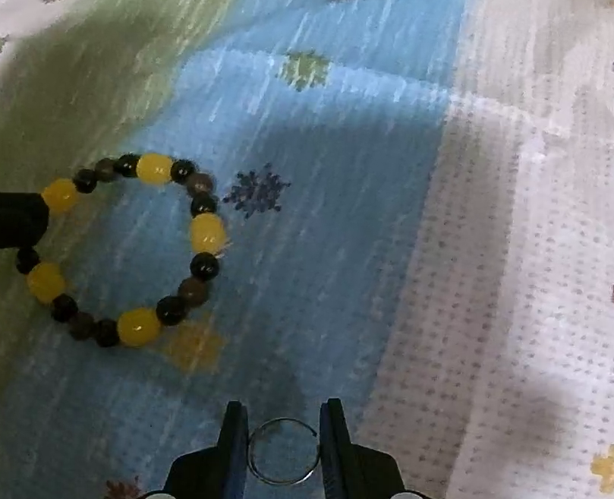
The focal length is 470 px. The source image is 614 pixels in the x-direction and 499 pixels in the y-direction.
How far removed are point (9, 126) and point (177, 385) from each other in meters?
0.157

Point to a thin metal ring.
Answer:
(284, 453)

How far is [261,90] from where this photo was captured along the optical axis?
0.182 metres

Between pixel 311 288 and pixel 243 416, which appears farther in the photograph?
pixel 311 288

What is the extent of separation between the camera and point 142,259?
155 millimetres

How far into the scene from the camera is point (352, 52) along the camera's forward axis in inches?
7.35

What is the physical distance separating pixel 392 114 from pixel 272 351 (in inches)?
3.88

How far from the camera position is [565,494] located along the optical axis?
0.367 feet

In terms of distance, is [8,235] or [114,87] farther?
[114,87]

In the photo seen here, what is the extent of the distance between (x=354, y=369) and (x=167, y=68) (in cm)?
15.2

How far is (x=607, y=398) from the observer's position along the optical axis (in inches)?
4.83

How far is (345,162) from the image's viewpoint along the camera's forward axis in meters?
0.165

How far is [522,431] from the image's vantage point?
12.2 centimetres

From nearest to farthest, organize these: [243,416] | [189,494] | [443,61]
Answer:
1. [189,494]
2. [243,416]
3. [443,61]

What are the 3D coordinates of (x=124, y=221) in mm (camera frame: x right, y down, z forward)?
(-66, -11, 162)

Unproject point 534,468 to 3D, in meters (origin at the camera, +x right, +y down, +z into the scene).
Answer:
(0.069, 0.063, 0.117)

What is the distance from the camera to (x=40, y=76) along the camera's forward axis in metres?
0.202

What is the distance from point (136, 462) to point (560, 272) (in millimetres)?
151
